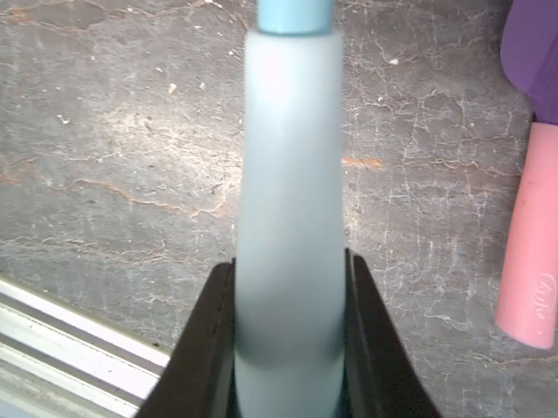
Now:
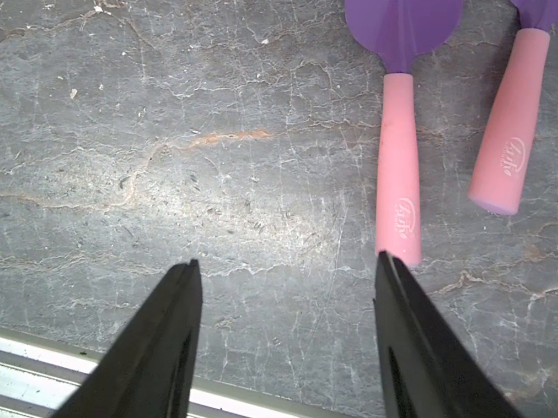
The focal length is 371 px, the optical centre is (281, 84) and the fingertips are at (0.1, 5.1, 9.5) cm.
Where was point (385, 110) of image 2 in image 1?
[530, 164]
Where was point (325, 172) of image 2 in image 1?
[439, 215]
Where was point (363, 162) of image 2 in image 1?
[486, 211]
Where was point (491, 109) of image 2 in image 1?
out of view
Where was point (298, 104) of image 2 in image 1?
[420, 137]
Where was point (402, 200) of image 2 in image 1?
[544, 275]
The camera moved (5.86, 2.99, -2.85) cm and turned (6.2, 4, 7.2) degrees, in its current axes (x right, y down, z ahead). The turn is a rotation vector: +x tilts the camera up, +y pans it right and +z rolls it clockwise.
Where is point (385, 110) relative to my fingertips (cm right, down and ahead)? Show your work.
Match in image 1: (530, 164)
Lens distortion: small
With the camera's turn undone = (530, 164) rotated by (-6.2, -4, -7.2) degrees = (510, 172)
Shift in x = 510 - 385 = 125 px
Pixels from centre = 510 - 281 = 229 px
Depth = (focal length * move right - pixels from centre * move ahead) / shift = (371 * 5.86 - 229 * (-2.85)) / 125 = (2174.06 - (-652.65)) / 125 = 2826.71 / 125 = 22.6 cm
Right of the camera = (x - centre x) * depth / focal length = (385 - 281) * 22.6 / 371 = 6.3 cm
Down from the camera = (y - centre y) * depth / focal length = (110 - 84) * 22.6 / 371 = 1.6 cm
Offset = (right, down, depth) - fingertips = (6.3, 1.6, 22.6) - (0.1, 5.1, 9.5) = (6.2, -3.5, 13.1) cm
Between the fingers? no
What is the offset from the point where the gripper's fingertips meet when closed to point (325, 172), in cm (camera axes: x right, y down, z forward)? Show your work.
Match in image 1: (439, 215)
Lens distortion: small
With the camera's turn undone = (439, 215) rotated by (-6.2, -4, -7.2) degrees = (433, 237)
Shift in x = 433 - 325 = 108 px
Pixels from centre = 433 - 281 = 152 px
Depth = (focal length * move right - pixels from centre * move ahead) / shift = (371 * 5.86 - 152 * (-2.85)) / 108 = (2174.06 - (-433.2)) / 108 = 2607.26 / 108 = 24.1 cm
Right of the camera: about 2.9 cm
Down from the camera: about 5.3 cm
Offset = (right, down, depth) - fingertips = (2.9, 5.3, 24.1) - (0.1, 5.1, 9.5) = (2.8, 0.2, 14.6) cm
Between the fingers? no
